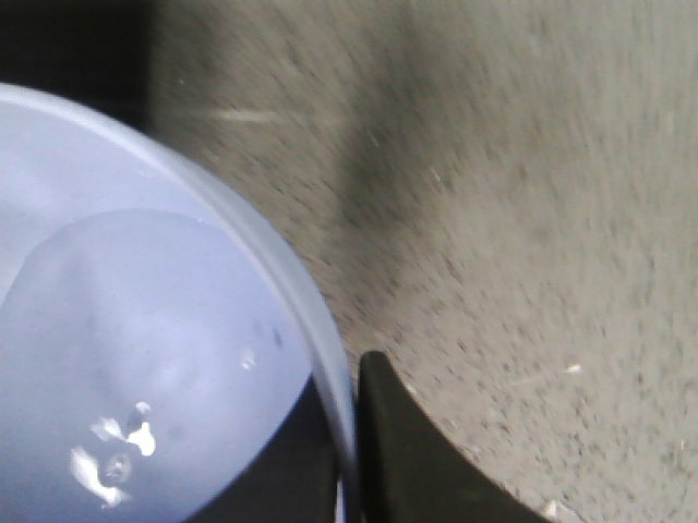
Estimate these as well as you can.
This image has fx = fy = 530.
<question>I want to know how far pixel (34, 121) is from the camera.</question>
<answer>4.5 inches.</answer>
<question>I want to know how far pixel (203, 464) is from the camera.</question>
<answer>5.7 inches.</answer>
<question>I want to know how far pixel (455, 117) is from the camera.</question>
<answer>9.7 inches.</answer>
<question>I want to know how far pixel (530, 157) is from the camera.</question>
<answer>9.3 inches.</answer>
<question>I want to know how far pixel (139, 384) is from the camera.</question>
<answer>5.8 inches.</answer>
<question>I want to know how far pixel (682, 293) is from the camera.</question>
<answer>8.7 inches.</answer>
